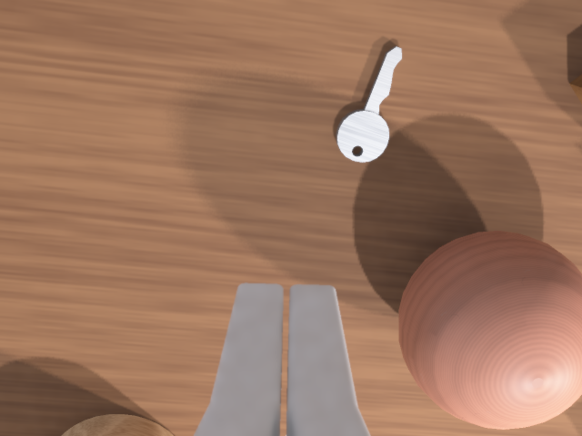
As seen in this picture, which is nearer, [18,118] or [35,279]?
[18,118]

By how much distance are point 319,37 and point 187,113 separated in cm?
5.2

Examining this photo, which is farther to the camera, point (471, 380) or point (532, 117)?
point (532, 117)

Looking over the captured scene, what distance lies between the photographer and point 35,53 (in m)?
0.226

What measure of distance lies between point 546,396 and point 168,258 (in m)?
0.138

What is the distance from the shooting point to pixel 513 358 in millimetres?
206

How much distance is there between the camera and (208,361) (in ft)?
0.892

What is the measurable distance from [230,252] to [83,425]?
93 mm

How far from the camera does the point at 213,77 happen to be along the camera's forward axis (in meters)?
0.234

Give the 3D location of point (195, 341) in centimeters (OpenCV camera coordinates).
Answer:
(-3.7, 4.8, 26.8)

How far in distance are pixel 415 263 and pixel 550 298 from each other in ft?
0.212

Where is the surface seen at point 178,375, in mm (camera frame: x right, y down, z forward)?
(-45, 63, 273)

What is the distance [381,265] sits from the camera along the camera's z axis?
0.264 meters

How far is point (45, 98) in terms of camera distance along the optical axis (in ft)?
0.759

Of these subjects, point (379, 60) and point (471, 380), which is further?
point (379, 60)

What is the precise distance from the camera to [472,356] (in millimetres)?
209

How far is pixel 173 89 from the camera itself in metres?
0.234
